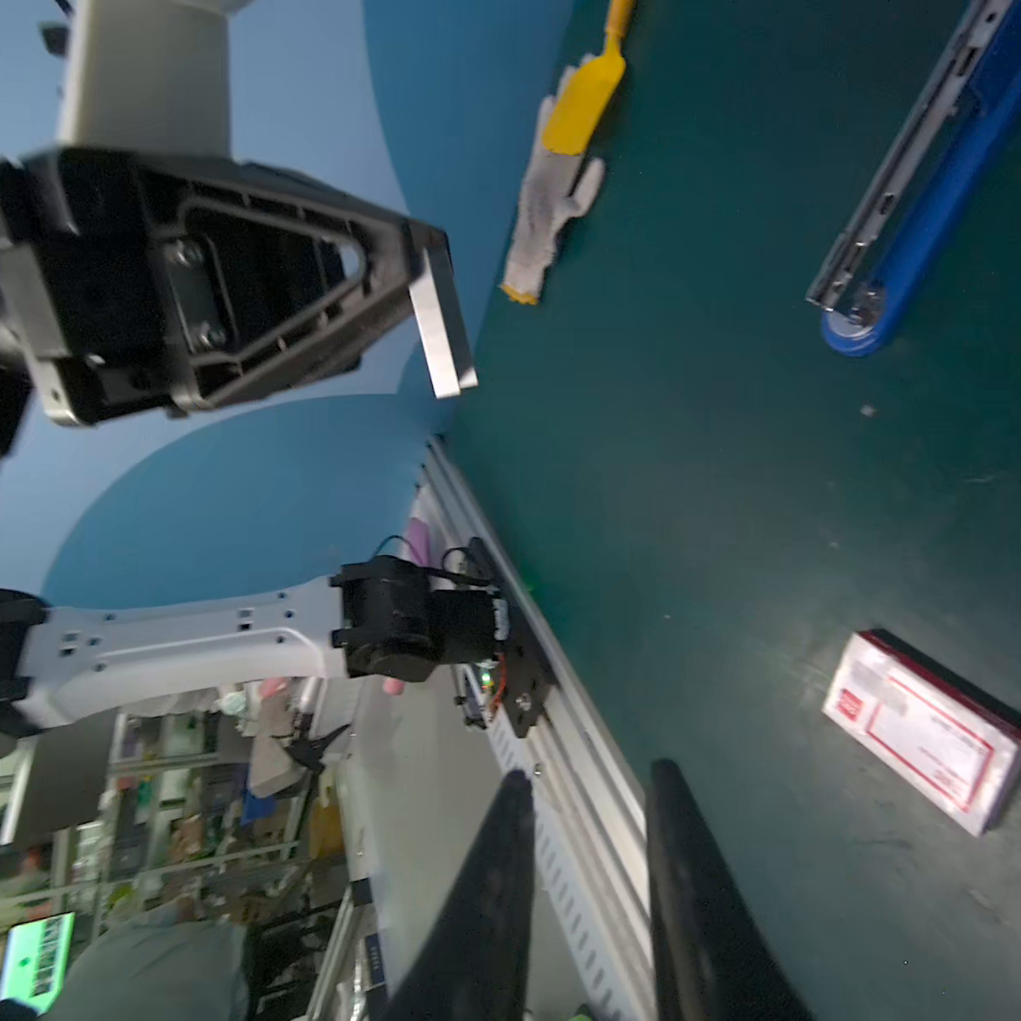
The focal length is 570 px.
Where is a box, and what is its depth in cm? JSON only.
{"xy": [945, 742], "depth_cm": 22.2}
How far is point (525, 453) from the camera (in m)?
0.559
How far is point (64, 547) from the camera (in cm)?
65.5
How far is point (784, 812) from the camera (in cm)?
28.7
